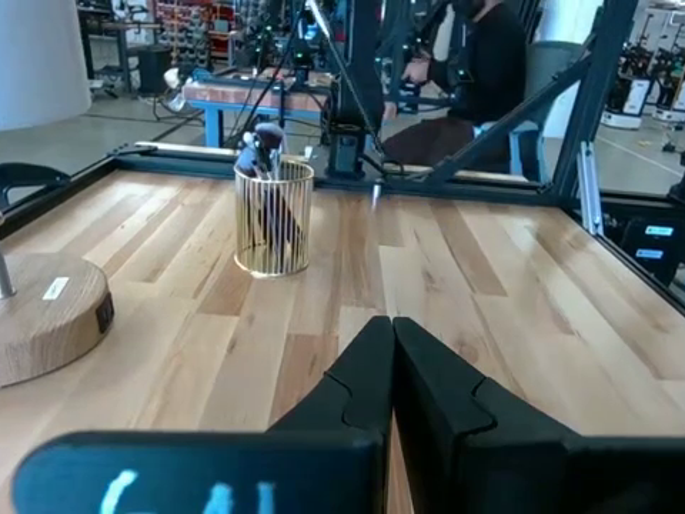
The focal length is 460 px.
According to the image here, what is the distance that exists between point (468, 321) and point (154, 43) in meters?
5.258

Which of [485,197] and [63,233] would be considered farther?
[485,197]

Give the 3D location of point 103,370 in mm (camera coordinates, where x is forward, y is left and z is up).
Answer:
(336, 172, -82)

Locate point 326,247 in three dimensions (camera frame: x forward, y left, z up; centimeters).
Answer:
(55.0, 1.9, 1.1)

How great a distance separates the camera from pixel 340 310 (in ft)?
1.414

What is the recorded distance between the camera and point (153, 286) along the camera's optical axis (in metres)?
0.443

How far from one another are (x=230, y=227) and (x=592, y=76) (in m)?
0.570

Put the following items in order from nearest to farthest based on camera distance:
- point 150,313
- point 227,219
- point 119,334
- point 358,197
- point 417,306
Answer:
point 119,334, point 150,313, point 417,306, point 227,219, point 358,197

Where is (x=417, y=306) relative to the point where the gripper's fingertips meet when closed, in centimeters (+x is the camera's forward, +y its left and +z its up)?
(34.0, -6.0, -2.8)

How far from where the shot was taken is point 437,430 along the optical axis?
0.069 metres

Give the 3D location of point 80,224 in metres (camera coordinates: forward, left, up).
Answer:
(0.550, 0.308, 0.038)

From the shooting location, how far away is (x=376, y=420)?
0.060m

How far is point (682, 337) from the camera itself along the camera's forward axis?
0.430 metres

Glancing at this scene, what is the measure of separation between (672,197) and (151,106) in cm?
490.9

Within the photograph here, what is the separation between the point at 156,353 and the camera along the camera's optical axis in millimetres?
358

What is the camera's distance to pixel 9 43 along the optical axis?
0.803 feet

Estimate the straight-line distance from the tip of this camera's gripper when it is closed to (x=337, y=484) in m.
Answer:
0.075

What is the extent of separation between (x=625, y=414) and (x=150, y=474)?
386 mm

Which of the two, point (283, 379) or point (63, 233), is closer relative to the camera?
point (283, 379)

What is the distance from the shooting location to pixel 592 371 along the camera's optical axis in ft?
1.235

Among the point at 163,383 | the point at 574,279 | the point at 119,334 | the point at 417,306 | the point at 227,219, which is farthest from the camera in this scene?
the point at 227,219

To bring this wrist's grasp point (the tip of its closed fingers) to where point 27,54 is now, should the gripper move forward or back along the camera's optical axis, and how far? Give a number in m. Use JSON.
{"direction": "forward", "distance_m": 0.144}

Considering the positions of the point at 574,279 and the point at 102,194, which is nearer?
the point at 574,279

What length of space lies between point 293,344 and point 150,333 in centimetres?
11.6

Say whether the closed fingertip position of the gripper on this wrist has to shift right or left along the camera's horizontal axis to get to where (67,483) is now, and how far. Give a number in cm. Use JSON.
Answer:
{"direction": "left", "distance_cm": 3.4}

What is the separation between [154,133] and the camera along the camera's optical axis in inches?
154.94

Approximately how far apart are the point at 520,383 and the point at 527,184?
0.526 metres
